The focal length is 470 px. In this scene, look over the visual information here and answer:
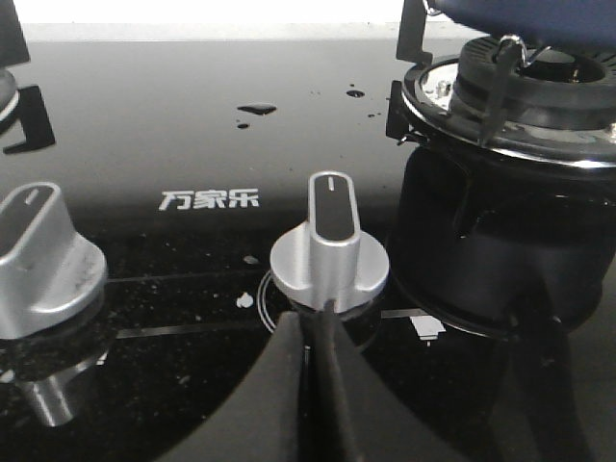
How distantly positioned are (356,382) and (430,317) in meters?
0.102

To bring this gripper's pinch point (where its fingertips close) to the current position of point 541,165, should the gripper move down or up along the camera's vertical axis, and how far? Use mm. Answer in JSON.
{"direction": "up", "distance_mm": 59}

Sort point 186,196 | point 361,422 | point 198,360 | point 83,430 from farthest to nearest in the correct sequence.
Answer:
point 186,196, point 198,360, point 83,430, point 361,422

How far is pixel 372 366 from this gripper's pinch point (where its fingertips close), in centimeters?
4.9

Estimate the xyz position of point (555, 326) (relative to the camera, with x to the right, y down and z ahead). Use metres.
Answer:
(0.090, 0.042, 0.173)

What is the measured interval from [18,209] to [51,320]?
3.7cm

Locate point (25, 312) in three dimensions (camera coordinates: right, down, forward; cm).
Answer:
(-8.6, 3.1, 14.6)

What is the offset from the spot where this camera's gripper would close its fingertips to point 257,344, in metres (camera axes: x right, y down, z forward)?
(-0.017, 0.012, 0.047)

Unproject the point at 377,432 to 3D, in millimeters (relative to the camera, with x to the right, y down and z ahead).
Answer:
(10, 31, 67)

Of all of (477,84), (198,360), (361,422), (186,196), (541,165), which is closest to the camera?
(361,422)

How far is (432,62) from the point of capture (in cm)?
38.4

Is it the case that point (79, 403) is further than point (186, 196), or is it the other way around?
point (186, 196)

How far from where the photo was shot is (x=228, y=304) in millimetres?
178

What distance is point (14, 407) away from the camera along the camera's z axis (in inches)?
5.61

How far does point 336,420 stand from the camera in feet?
0.232

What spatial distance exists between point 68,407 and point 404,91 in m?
0.283

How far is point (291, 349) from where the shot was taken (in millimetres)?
92

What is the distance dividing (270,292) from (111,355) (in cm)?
5.9

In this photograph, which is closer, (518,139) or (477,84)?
(518,139)

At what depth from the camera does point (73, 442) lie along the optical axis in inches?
5.29

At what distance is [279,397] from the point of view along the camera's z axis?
76 millimetres

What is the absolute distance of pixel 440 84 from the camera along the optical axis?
1.155 feet

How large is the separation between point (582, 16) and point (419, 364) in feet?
0.619

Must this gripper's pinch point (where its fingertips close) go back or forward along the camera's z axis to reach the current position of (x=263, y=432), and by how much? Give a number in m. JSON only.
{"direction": "back", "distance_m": 0.050}

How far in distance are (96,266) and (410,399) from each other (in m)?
0.116

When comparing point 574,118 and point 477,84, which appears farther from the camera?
point 477,84

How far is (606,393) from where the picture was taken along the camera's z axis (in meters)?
0.151
